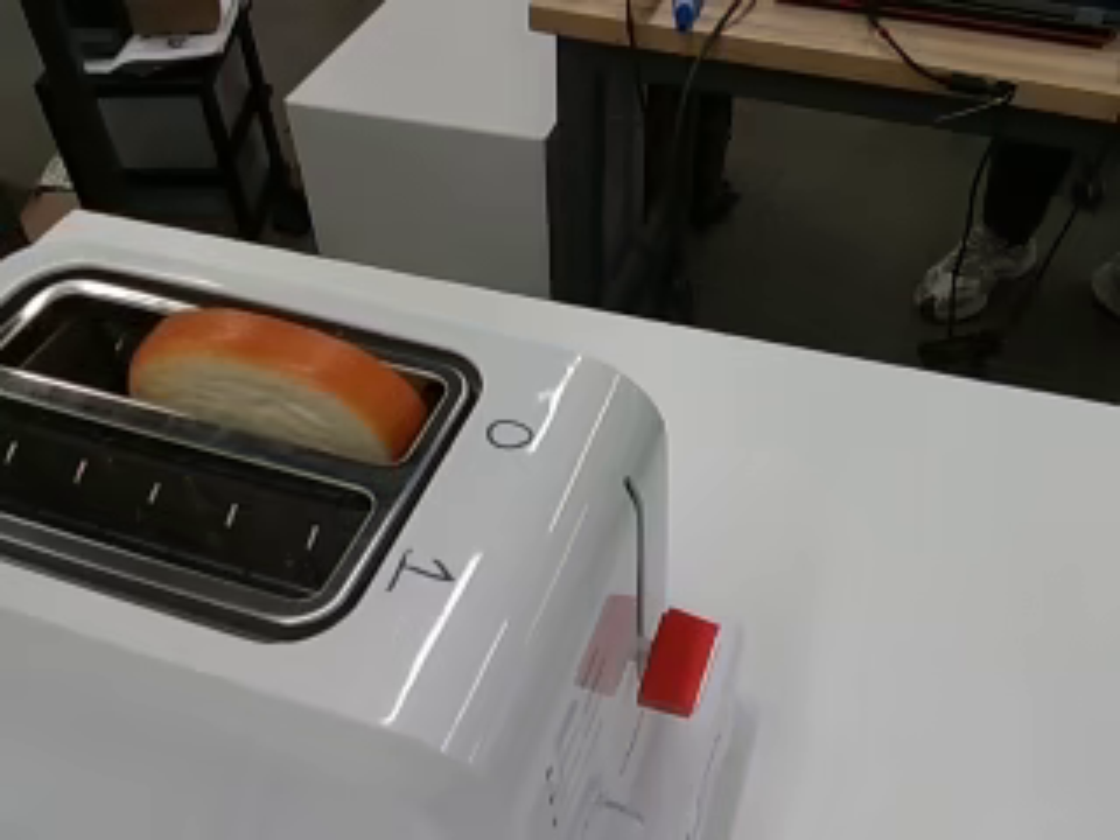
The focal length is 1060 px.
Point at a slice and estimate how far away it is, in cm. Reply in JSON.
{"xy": [236, 369], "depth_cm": 30.7}
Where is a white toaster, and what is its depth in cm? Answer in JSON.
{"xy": [271, 638], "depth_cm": 25.2}
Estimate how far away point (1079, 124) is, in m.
1.08
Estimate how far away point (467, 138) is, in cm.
141.4
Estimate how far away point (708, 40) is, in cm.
114.8
